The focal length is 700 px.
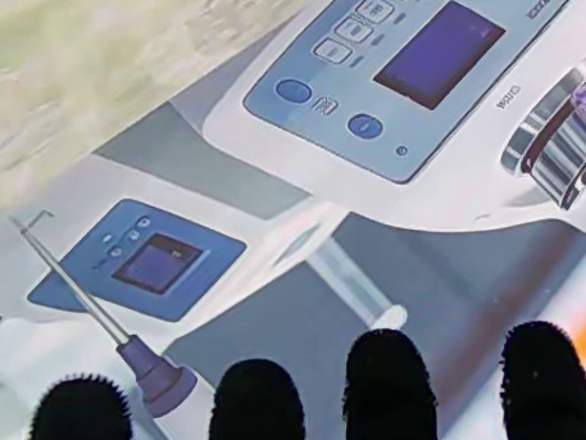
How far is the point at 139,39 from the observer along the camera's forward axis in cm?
39.6

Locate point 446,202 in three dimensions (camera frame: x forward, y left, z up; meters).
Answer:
(0.630, -0.143, 0.016)

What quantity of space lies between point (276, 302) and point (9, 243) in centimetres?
20.1

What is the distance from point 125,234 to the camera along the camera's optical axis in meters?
0.578

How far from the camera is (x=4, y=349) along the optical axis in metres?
0.549

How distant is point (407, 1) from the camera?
67.9cm

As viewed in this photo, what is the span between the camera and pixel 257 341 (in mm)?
572

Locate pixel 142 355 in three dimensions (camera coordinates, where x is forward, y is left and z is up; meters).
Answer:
(0.559, 0.109, -0.103)

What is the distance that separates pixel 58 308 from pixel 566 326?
43.0 cm

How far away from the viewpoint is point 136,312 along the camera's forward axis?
0.565m

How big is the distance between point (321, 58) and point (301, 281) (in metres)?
0.206

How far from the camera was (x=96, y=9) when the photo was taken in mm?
329

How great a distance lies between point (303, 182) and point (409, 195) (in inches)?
3.79

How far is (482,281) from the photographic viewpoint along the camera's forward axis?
61.7 centimetres

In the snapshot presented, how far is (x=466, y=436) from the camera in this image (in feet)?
1.898

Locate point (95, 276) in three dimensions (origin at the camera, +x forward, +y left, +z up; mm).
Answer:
(567, 145, -43)

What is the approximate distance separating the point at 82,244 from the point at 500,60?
0.422 m
